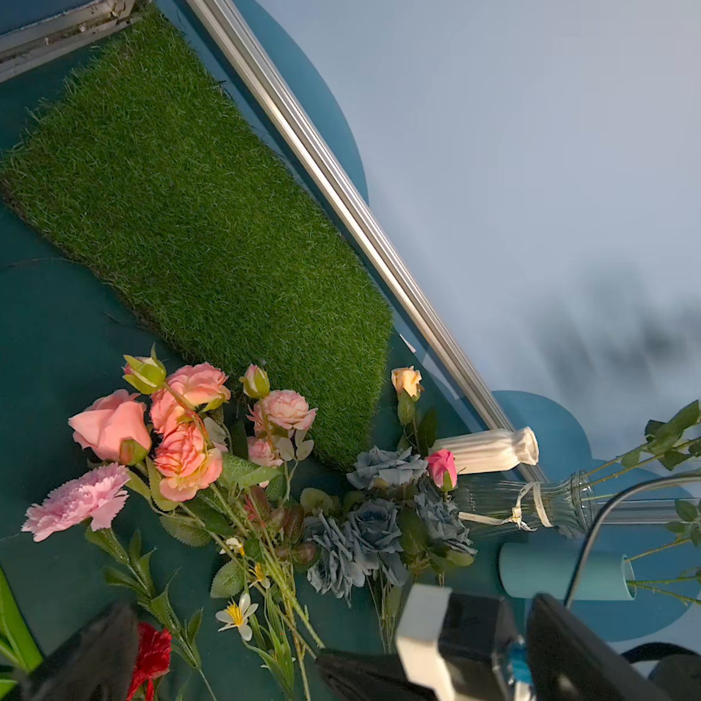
Q1. So in this frame, is the gripper off to the right or the left of the pink carnation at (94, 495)?
A1. Right.

Q2. i'm wondering: would 35 centimetres forward take the fingertips past the pink carnation? (yes/no)
A2. Yes.

